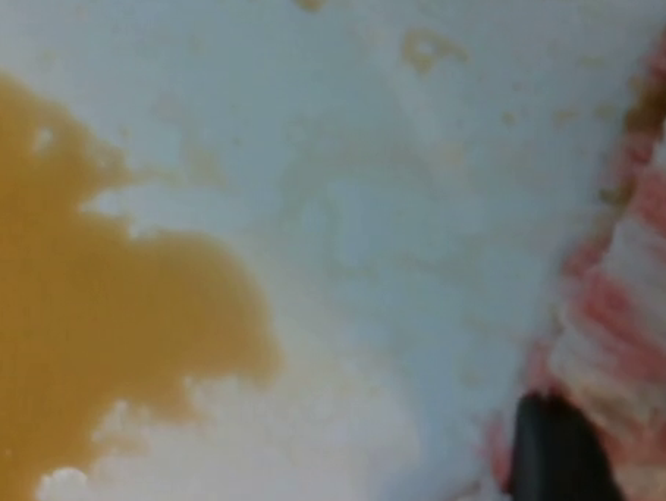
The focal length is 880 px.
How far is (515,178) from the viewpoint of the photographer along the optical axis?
0.131 meters

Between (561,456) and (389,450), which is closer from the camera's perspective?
(561,456)

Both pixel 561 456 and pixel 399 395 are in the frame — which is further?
pixel 399 395

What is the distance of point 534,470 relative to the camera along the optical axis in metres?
0.099

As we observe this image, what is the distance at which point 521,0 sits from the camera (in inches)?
4.95

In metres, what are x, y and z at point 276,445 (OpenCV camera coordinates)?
(-0.009, 0.031, 0.143)

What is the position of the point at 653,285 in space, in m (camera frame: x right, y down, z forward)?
(0.043, 0.005, 0.120)

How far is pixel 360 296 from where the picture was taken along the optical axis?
137mm

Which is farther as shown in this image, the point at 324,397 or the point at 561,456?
the point at 324,397

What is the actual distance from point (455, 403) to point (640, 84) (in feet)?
0.179

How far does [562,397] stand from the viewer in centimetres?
12.4

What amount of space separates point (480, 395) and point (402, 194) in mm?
33

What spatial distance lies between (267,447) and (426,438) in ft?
0.083

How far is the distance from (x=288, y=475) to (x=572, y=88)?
0.244 feet

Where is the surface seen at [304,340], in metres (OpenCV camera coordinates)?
(-0.004, 0.014, 0.139)

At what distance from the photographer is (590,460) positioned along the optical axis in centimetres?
9.8

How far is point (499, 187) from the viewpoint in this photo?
5.17 inches

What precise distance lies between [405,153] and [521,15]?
0.025m

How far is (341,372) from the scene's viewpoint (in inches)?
5.50

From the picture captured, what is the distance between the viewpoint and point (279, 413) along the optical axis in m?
0.142

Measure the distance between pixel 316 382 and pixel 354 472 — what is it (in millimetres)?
16
